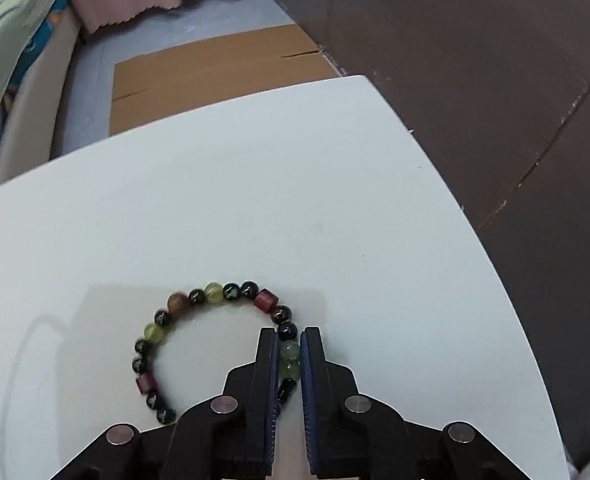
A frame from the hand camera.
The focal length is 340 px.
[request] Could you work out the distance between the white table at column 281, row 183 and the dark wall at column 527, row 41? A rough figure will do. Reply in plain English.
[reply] Somewhere around 457 mm.
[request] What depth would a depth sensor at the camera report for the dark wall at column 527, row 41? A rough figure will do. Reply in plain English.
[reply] 330 mm, roughly.
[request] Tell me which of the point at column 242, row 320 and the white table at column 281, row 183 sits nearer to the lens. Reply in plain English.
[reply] It looks like the point at column 242, row 320 is nearer.
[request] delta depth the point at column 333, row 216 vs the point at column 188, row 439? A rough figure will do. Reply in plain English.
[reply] 91 mm, approximately.
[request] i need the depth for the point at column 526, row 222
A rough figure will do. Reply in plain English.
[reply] I'd say 451 mm.
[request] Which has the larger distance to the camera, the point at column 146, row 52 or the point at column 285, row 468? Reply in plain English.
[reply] The point at column 146, row 52 is the more distant one.
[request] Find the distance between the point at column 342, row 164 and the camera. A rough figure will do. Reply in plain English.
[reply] 165 mm, roughly.
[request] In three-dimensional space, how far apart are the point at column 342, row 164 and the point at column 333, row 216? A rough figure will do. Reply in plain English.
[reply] approx 31 mm
